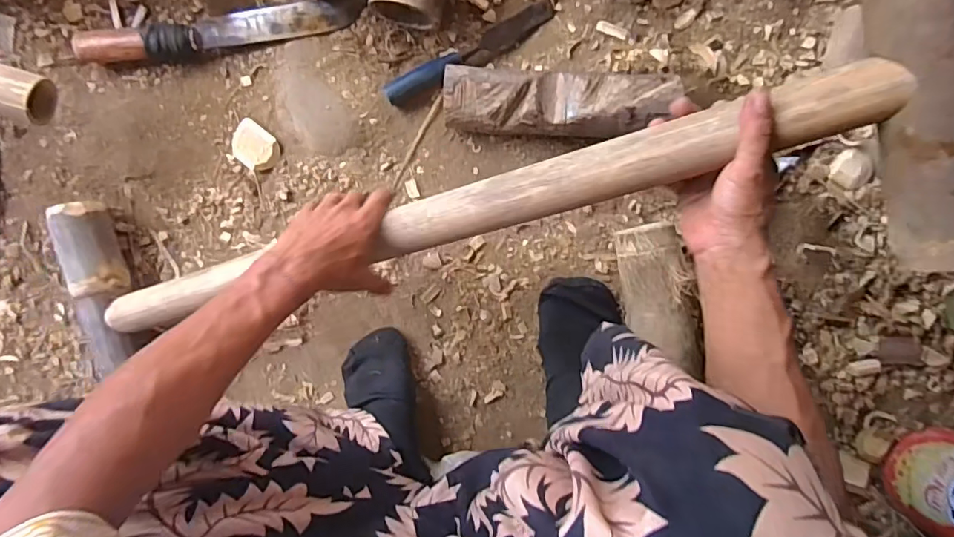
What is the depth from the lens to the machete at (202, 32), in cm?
63.7
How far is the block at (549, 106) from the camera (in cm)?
62.6
